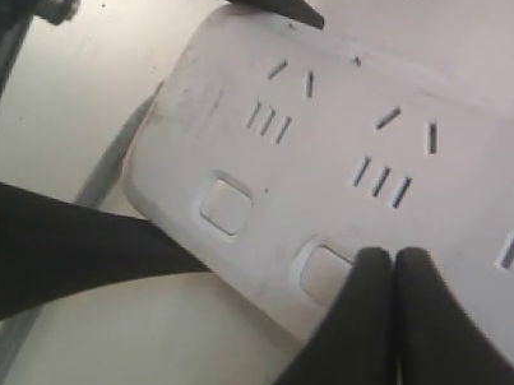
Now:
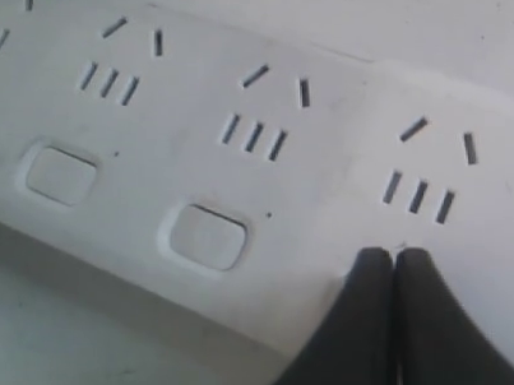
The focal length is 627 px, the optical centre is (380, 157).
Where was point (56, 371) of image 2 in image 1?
out of view
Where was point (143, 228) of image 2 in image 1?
hidden
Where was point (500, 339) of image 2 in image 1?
out of view
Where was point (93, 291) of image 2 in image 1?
hidden
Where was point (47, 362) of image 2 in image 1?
out of view
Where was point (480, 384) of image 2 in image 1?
on the gripper
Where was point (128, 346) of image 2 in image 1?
out of view
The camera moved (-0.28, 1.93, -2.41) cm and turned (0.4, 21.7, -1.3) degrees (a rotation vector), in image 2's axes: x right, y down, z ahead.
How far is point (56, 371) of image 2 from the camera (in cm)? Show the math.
In image 1: out of view, so can't triangulate
Depth: about 16.3 cm
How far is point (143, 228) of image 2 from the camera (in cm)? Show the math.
In image 1: hidden, so can't triangulate
Depth: about 14.0 cm
